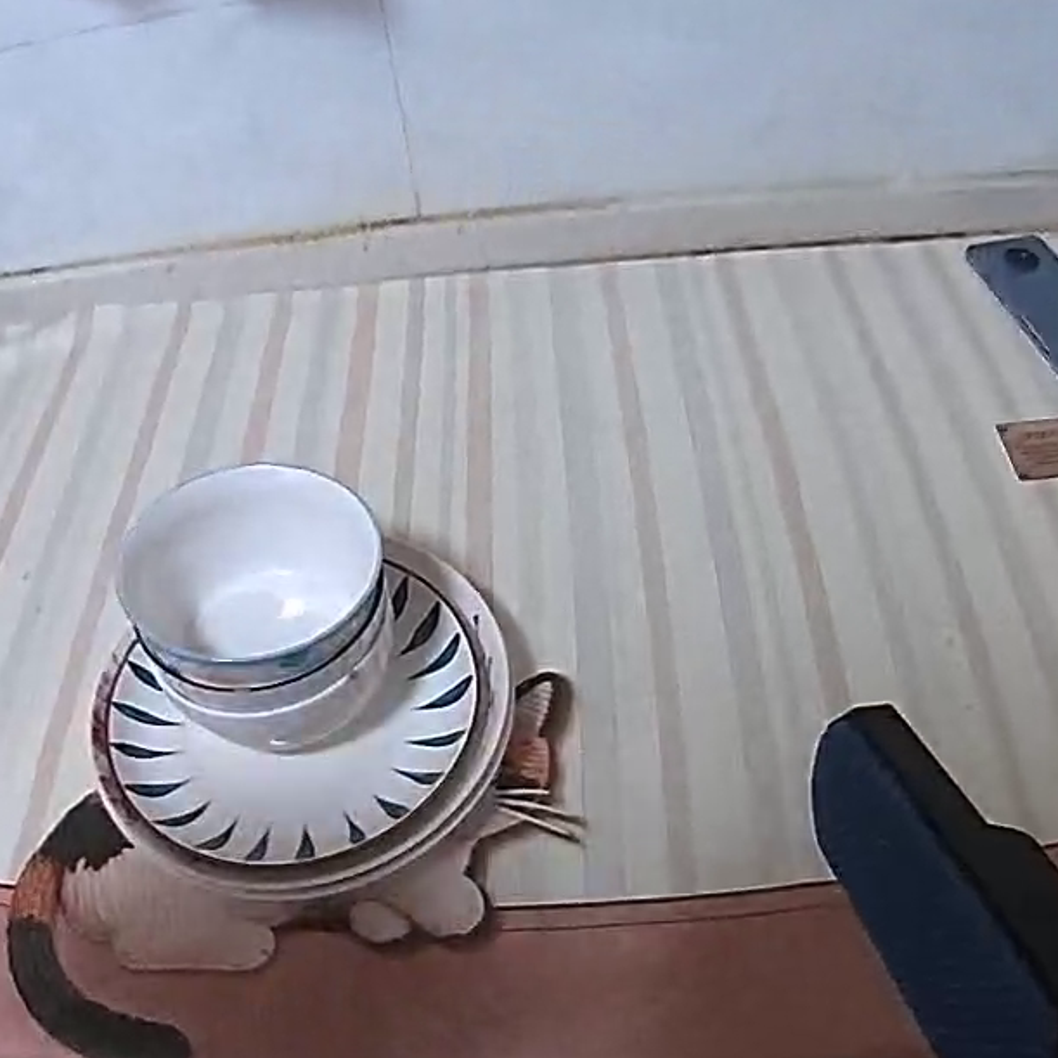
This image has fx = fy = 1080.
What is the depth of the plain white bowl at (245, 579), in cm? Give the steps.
Actual span ≈ 11.7 cm
Edges: (118, 594), (381, 561)
Span in the image = √((381 − 118)² + (594 − 561)²) = 265 px
Depth = focal length × actual span ÷ span in the image = 1080 × 11.7 ÷ 265 = 47.7 cm
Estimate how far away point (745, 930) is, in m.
0.408
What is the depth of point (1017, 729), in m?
0.444
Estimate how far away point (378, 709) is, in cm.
50.4
